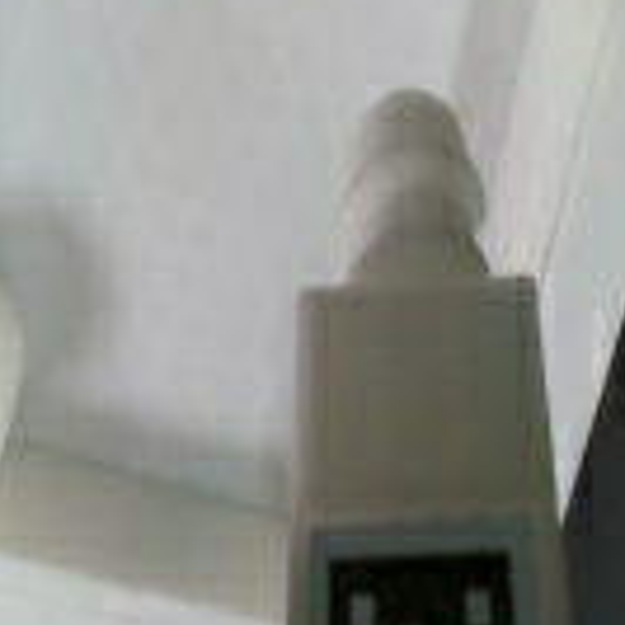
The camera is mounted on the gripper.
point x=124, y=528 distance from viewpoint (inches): 8.4
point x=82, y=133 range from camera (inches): 7.5
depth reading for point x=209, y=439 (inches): 8.6
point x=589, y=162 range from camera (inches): 6.3
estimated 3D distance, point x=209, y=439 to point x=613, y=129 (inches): 4.8
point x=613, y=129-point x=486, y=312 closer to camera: point x=486, y=312
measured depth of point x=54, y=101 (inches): 7.4
